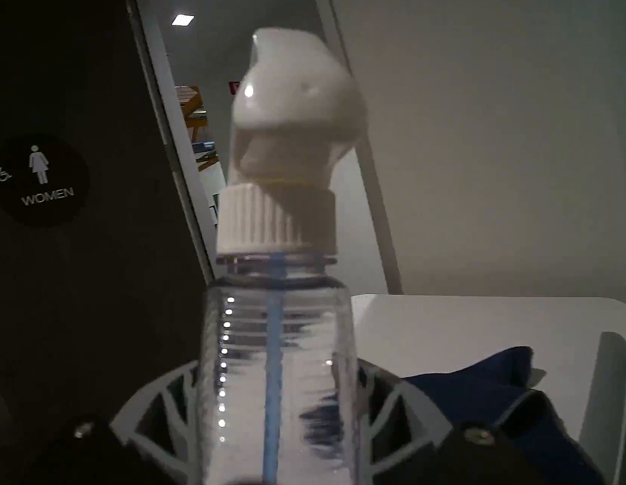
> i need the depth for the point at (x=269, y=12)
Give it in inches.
~107.2 inches
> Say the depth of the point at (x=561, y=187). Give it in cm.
~53.2 centimeters
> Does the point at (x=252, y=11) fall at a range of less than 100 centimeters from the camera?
no
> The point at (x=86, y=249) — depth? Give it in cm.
~111.3 centimeters
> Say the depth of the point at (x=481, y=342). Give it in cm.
~45.7 centimeters
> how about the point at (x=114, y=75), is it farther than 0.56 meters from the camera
yes
